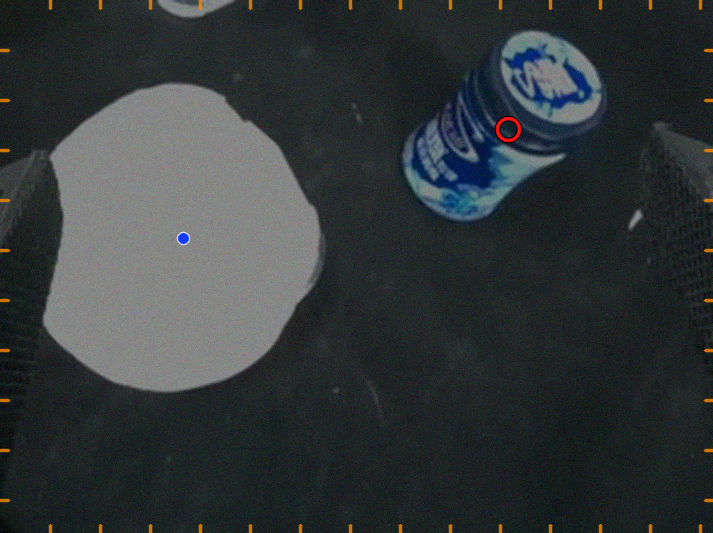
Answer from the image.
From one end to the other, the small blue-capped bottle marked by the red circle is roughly 9 cm.
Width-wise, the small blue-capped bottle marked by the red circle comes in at 4 cm.
